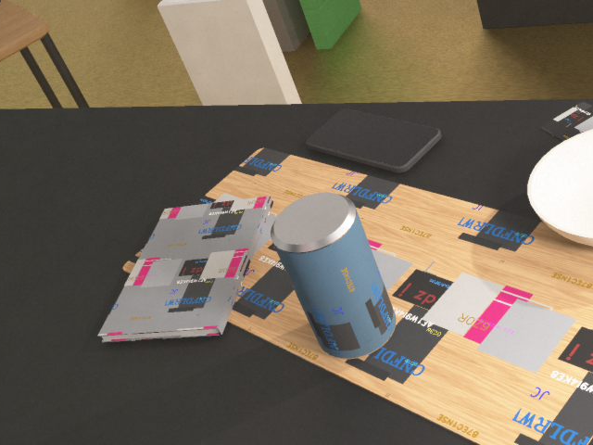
how far away is the point at [208, 246] from the camera in this shot
A. 143cm B. 239cm C. 85cm D. 400cm
=> C.
Find the distance between the book located at [189, 272] and the camera.
A. 628cm B. 320cm C. 163cm D. 83cm
=> D.
What distance separates the can located at [334, 274] from the camera?
A. 38cm B. 63cm
=> B.
For my depth test, please say which of the point at [533, 96] and the point at [193, 91] is the farther object.
A. the point at [193, 91] B. the point at [533, 96]
=> A.
Is the point at [336, 351] in excess of 40cm from the lens?
A. Yes B. No
=> A.
I'm wondering how far the point at [193, 91] is from the book located at [189, 272].
A. 207cm B. 677cm C. 374cm
=> A.
